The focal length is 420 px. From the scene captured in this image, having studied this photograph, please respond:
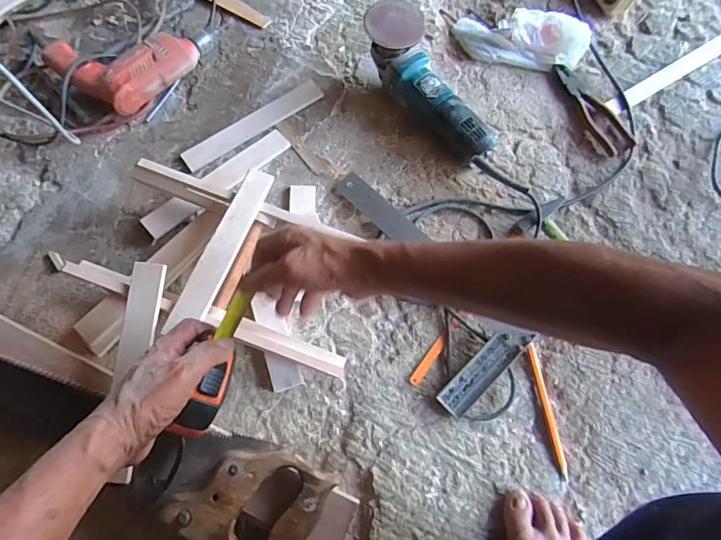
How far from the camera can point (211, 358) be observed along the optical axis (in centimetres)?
36.5

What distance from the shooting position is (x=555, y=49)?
2.394 ft

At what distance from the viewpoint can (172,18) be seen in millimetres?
748

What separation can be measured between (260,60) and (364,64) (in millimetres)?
179

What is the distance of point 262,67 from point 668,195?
27.25 inches

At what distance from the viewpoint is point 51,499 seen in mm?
261

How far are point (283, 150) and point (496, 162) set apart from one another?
34.1 centimetres

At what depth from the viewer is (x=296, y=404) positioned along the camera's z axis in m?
0.547

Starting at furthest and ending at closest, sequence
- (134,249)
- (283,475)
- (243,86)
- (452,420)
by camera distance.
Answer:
(243,86) → (134,249) → (452,420) → (283,475)

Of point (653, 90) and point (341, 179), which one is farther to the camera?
point (653, 90)

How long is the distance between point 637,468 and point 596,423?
0.066 metres

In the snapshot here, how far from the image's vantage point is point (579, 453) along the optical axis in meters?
0.541

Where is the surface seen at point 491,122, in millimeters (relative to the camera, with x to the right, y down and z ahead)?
(218, -247, 705)

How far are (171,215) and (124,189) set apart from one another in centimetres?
10.1

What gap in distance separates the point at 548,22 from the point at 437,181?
356 millimetres

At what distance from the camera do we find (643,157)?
69.4 centimetres

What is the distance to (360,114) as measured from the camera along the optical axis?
0.695 meters

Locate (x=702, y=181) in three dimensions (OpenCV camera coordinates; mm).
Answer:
(537, -140, 670)

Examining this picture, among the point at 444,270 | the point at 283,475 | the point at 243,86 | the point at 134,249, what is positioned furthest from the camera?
the point at 243,86

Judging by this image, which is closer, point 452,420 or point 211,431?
point 211,431

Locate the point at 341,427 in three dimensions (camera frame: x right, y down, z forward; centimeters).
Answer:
(-2.4, 20.2, 53.8)

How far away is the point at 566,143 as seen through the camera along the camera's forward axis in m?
0.707

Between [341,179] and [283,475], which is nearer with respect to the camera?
[283,475]
